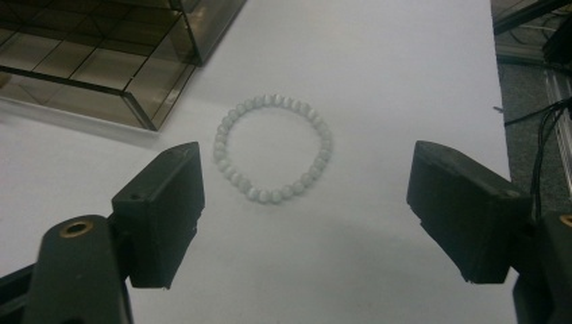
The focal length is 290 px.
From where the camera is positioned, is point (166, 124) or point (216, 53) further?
point (216, 53)

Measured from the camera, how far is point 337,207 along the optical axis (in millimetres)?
137

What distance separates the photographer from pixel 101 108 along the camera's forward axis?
6.06 inches

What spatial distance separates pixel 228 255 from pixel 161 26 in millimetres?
146

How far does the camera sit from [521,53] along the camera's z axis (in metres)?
1.12

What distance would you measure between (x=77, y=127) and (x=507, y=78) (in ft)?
4.44

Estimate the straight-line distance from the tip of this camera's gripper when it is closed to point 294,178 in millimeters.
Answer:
34

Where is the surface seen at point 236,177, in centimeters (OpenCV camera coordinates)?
(-2.4, 0.7, 14.5)

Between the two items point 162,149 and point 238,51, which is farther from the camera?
point 238,51

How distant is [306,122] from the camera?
16.4cm

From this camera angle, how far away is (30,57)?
20.0 cm

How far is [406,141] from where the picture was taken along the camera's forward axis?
15.4 centimetres

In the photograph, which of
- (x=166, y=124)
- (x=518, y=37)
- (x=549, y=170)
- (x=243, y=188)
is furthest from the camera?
(x=518, y=37)

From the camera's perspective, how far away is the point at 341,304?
116 millimetres

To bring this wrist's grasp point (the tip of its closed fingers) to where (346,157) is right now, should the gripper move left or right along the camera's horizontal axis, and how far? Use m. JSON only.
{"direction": "right", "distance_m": 0.022}

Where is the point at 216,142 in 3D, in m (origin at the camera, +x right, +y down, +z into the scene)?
(-0.036, -0.011, 0.156)

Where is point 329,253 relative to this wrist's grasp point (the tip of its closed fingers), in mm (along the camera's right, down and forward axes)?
(10, 31, 14)

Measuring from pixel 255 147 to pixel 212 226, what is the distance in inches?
1.82

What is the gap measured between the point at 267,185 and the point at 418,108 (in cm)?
9.6

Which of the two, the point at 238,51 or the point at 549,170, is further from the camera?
the point at 549,170

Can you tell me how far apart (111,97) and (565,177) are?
1.17m

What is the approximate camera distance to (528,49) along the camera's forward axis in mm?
1132

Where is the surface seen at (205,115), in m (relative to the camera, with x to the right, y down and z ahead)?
(-0.046, -0.027, 0.169)

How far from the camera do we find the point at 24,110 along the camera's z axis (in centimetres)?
17.7

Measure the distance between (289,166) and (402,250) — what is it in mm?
65

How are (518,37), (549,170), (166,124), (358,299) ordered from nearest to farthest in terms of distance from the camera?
1. (358,299)
2. (166,124)
3. (549,170)
4. (518,37)

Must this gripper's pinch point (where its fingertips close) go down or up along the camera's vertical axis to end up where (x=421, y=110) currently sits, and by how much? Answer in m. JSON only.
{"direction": "up", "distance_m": 0.038}
